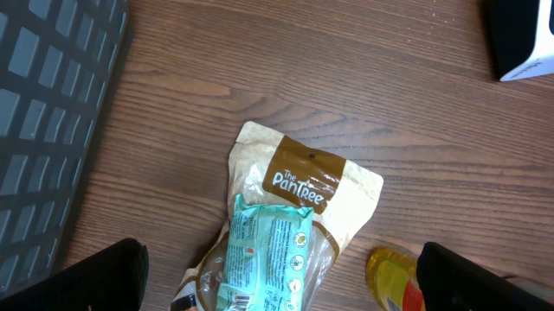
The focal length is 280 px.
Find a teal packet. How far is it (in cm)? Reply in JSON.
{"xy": [266, 262], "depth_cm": 24.1}
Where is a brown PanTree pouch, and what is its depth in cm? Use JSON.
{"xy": [283, 173], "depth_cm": 27.1}
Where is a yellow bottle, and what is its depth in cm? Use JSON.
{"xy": [391, 279], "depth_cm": 25.7}
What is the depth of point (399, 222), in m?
0.311
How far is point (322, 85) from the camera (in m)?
0.316
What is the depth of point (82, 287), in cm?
6.8
